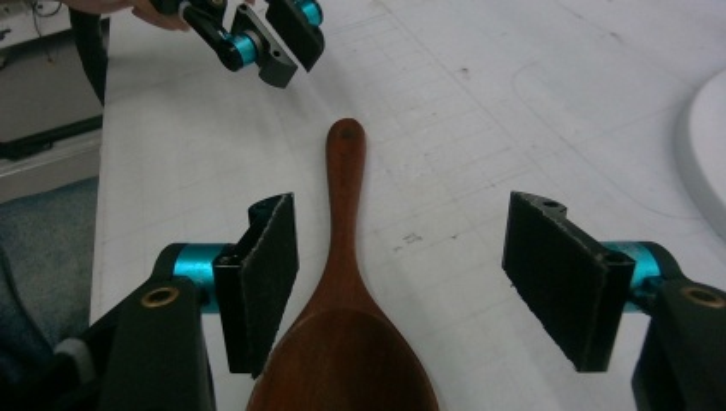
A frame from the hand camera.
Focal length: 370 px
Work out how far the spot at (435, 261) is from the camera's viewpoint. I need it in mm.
182 mm.
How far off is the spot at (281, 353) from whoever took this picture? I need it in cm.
14.7 cm.
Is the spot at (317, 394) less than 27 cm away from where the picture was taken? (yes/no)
Yes.
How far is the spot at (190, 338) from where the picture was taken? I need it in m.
0.055 m.
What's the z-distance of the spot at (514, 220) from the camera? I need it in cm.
10.3 cm.
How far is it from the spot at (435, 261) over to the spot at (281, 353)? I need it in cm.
8.2 cm.
